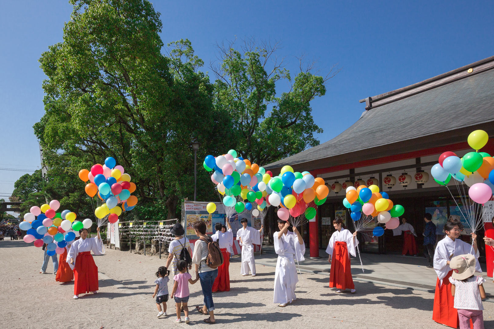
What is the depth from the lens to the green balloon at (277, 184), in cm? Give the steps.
Edges: (276, 176), (276, 192)
True span across the view: about 29.7 cm
Span in the image = 192 - 176 = 16 px
Focal length: about 310 px
Depth = focal length * true span / span in the image = 310 * 29.7 / 16 = 575.4 cm
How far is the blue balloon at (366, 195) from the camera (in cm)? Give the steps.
Edges: (365, 187), (365, 202)
True span across the view: about 27.9 cm
Span in the image = 202 - 187 = 15 px
Depth = focal length * true span / span in the image = 310 * 27.9 / 15 = 576.6 cm
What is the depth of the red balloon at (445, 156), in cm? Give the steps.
Edges: (439, 163), (453, 152)
True span across the view: about 29.4 cm
Span in the image = sqrt((453 - 439)^2 + (163 - 152)^2) = 18 px
Depth = focal length * true span / span in the image = 310 * 29.4 / 18 = 506.3 cm
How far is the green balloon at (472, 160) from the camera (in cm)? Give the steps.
Edges: (461, 161), (482, 161)
True span across the view: about 30.2 cm
Span in the image = 482 - 461 = 21 px
Depth = focal length * true span / span in the image = 310 * 30.2 / 21 = 445.8 cm
